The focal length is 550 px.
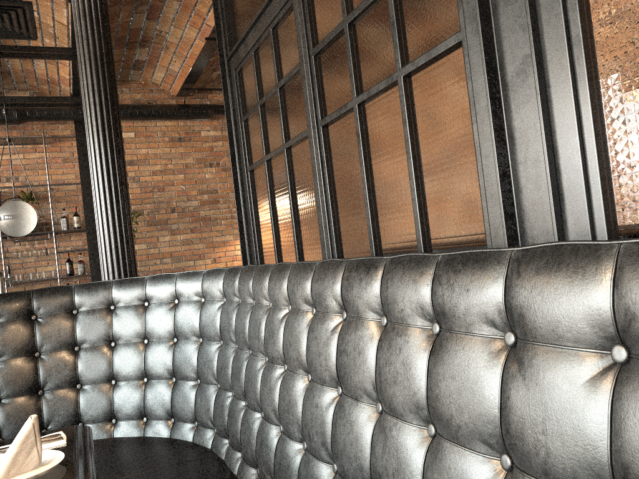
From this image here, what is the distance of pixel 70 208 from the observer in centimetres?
715

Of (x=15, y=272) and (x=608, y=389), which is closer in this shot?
(x=608, y=389)

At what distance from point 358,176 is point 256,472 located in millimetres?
1102

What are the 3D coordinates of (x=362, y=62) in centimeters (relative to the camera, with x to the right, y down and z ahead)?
(15, -64, 201)

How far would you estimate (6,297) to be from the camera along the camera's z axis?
8.46 feet

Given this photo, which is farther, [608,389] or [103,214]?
[103,214]

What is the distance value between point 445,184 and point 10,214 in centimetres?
458

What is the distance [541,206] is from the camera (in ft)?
4.28

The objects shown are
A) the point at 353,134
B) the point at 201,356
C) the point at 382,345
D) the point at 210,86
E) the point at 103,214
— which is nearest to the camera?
the point at 382,345

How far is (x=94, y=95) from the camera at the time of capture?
3.19m

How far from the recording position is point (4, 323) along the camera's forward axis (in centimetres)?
255

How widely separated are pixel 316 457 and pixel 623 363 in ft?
2.87

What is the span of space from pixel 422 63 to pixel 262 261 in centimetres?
189

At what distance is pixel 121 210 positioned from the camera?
3208 millimetres

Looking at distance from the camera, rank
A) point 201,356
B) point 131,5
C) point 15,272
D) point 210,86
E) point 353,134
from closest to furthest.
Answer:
point 353,134, point 201,356, point 131,5, point 15,272, point 210,86

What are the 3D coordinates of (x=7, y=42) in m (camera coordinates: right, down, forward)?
(-3.17, -2.00, 5.63)

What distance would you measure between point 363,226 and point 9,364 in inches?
68.2

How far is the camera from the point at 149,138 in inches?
284

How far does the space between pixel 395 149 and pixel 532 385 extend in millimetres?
1238

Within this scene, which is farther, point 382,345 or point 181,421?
point 181,421

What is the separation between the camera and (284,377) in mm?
1595

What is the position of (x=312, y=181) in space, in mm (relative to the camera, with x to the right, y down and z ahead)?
(-33, -263, 2521)

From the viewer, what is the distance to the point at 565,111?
1.19 metres
